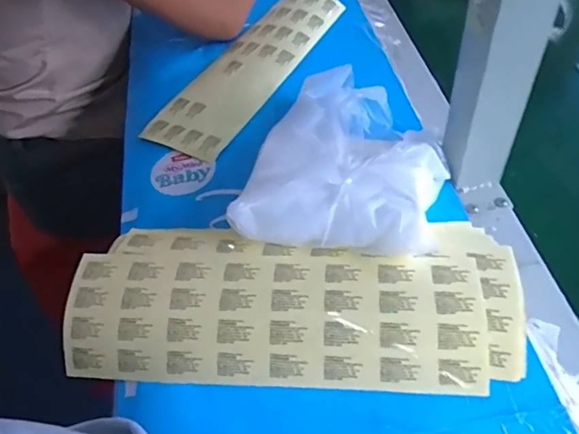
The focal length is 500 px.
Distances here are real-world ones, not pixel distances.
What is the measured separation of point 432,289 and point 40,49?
0.53m

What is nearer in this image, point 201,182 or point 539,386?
point 539,386

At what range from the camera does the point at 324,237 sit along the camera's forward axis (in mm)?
375

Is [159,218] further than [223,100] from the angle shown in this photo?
No

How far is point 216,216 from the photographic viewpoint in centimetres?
44.7

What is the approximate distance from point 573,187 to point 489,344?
114.2cm

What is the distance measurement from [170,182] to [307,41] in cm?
25.4

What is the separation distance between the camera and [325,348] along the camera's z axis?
0.34 m

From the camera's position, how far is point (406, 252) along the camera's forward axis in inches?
14.35

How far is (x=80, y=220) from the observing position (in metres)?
0.81

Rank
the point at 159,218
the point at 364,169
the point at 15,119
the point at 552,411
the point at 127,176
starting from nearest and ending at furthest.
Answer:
the point at 552,411 → the point at 364,169 → the point at 159,218 → the point at 127,176 → the point at 15,119

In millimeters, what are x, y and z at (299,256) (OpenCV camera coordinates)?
(8, 30, 379)

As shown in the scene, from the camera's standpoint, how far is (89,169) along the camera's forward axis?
724 millimetres

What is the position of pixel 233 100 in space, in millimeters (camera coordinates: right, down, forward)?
(-60, -125, 541)

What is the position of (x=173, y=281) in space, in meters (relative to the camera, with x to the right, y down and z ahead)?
(-0.086, 0.048, 0.372)

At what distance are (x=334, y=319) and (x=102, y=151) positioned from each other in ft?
1.59

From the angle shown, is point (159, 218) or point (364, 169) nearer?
point (364, 169)

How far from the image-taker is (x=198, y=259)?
1.260 feet

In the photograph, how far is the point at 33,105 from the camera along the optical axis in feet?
2.05

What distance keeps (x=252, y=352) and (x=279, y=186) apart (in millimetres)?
123

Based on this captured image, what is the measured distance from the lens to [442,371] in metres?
0.33

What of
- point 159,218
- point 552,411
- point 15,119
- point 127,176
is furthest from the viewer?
point 15,119

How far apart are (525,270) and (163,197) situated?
31.4 cm
